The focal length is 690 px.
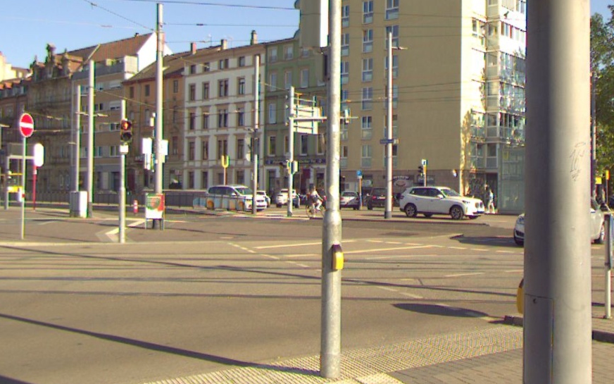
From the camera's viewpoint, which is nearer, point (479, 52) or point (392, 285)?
point (392, 285)

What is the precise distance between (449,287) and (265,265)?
3990 mm

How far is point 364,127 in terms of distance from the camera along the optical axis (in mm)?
67301

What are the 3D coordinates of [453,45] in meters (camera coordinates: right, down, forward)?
(12.97, -12.41, 60.20)

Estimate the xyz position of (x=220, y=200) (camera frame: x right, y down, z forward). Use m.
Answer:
(-5.66, 0.54, 46.25)

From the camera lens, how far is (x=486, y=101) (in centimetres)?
6318

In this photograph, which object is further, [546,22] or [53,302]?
[53,302]

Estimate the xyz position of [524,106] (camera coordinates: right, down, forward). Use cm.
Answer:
(96, -36, 300)

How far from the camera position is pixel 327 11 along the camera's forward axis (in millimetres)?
5583

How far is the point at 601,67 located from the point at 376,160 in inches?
932

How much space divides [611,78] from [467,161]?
45.5ft

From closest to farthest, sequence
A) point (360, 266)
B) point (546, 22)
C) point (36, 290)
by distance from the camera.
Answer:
point (546, 22) < point (36, 290) < point (360, 266)

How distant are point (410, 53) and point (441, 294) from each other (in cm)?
5621

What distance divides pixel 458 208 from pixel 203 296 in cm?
2769

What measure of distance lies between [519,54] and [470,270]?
9.46 meters

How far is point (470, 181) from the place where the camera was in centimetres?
6222

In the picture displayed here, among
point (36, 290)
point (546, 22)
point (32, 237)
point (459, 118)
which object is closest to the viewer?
point (546, 22)

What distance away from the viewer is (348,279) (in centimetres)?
1106

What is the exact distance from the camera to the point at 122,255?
14.6 metres

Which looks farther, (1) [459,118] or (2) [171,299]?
(1) [459,118]

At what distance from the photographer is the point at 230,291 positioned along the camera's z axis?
9.76 m

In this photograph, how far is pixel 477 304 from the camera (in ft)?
28.5

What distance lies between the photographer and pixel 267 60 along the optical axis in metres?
76.1
